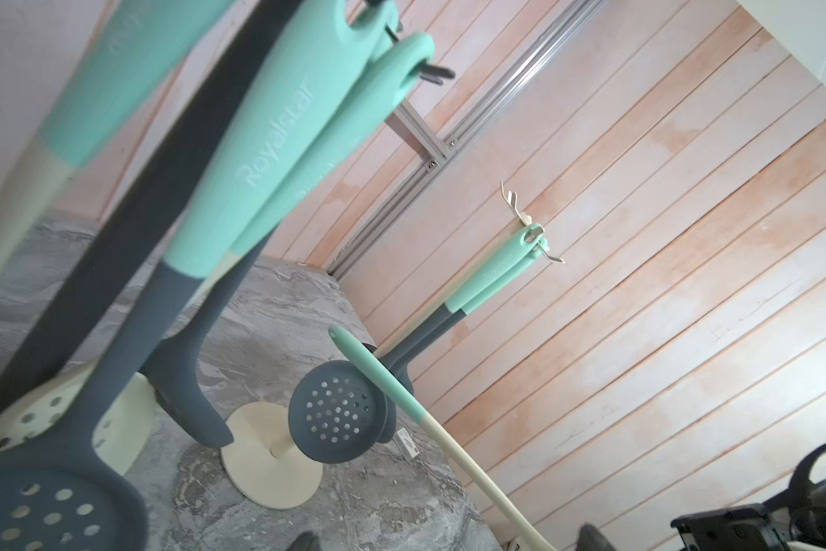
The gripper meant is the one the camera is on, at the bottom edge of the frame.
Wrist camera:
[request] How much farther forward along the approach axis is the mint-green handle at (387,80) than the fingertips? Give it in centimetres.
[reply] Something like 8.7 centimetres.
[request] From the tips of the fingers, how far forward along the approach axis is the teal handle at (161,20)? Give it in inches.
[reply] 2.7 inches in the pointing direction.
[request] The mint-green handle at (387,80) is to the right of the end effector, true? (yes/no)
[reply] No
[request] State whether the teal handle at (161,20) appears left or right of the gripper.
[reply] Hmm, left.
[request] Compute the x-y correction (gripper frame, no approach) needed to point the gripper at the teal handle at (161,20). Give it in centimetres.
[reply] The in-plane displacement from the gripper axis to the teal handle at (161,20) amounts to 8.2 centimetres to the left and 11.4 centimetres up.
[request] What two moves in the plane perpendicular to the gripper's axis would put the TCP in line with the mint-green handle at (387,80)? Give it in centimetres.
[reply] The gripper should go 2.1 centimetres to the left and 10.2 centimetres up.
